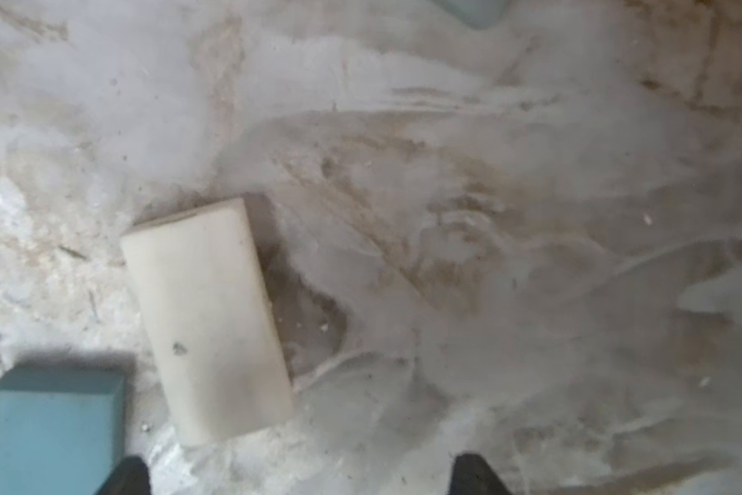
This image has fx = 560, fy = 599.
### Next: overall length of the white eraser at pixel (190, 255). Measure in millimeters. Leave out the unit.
44

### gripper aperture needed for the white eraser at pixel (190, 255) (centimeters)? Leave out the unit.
2.4

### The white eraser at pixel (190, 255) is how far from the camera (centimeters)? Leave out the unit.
10.9

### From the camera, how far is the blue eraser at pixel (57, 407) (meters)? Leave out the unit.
0.113

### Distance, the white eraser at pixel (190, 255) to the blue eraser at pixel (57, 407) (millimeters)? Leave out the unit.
40

